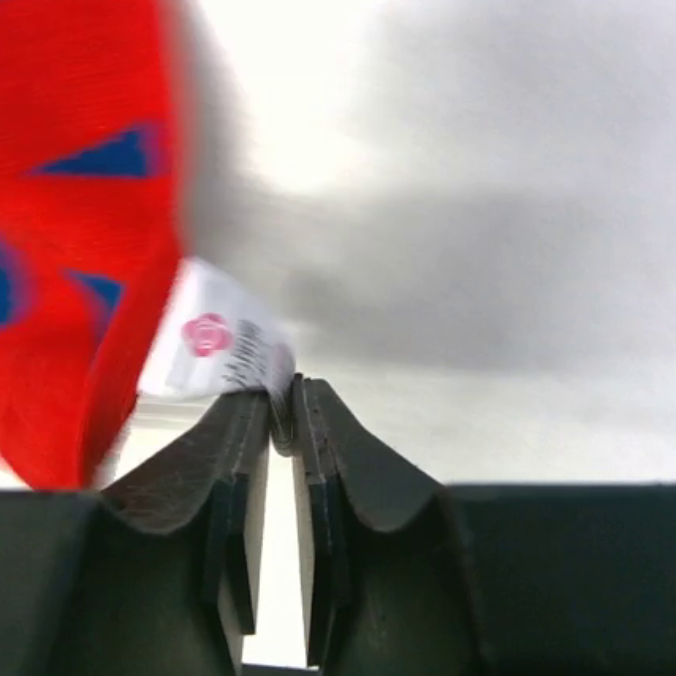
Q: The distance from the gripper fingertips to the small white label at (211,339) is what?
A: 1.7 cm.
